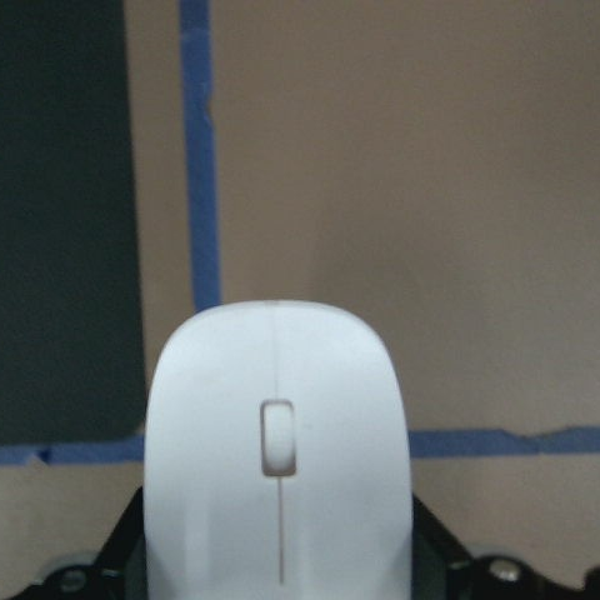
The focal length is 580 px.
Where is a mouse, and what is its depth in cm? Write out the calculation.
Position in the image: (278, 494)
Edges: (145, 450), (408, 450)
Size in the image = 408 − 145 = 263 px
Actual size ≈ 5.8 cm
Distance from the camera = focal length × actual size ÷ size in the image = 580 × 5.8 ÷ 263 = 12.8 cm
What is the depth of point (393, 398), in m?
0.129
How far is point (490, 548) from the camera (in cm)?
20.8
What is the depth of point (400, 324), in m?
0.201
